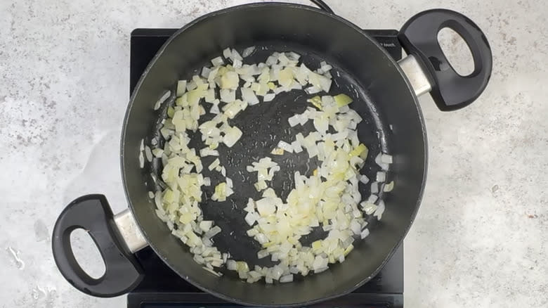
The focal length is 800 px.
the pan handle at (438,62), width
Answer: Approx. 88 millimeters
What's the camera depth reading for the pan handle at (438,62)?
Answer: Approx. 679 millimeters
Next: overall length of the black plastic handle at (105,242).
Answer: Approx. 86 millimeters
If you measured straight from the black plastic handle at (105,242) to the pan handle at (438,62) with a ruler, what would you get?
Answer: Approx. 318 millimeters
what is distance of the black plastic handle at (105,242) to the camera
Answer: Approx. 658 millimeters
